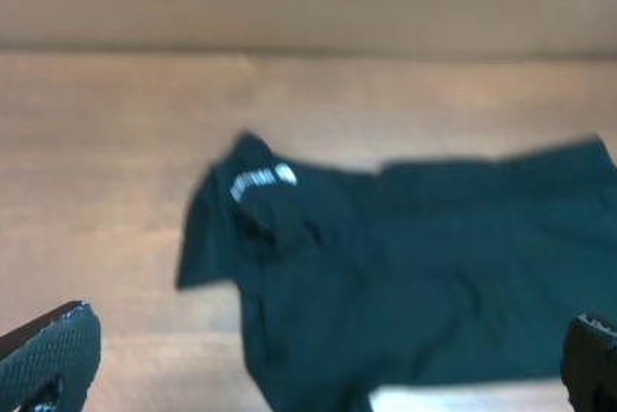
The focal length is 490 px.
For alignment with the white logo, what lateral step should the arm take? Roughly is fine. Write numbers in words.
Left eight centimetres
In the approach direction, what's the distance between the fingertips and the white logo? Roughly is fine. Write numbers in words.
Thirty-nine centimetres
